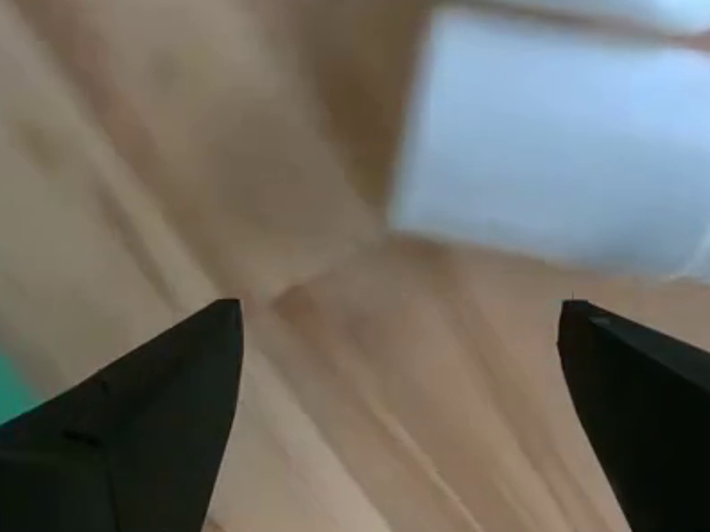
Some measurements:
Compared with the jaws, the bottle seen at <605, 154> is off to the right.
